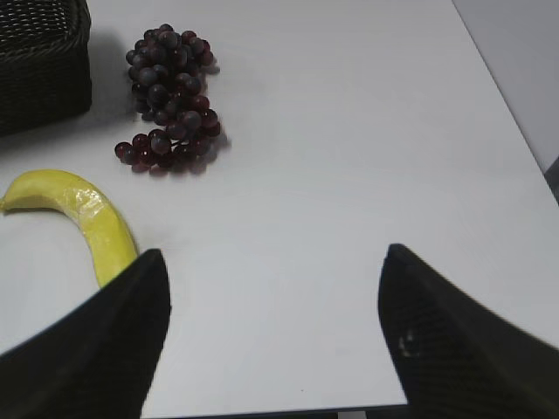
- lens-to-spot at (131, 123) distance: 46 centimeters
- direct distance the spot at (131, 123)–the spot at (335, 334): 31 centimeters
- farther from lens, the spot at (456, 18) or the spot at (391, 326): the spot at (456, 18)
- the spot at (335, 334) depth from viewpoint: 33 centimeters
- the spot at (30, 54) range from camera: 38 centimeters
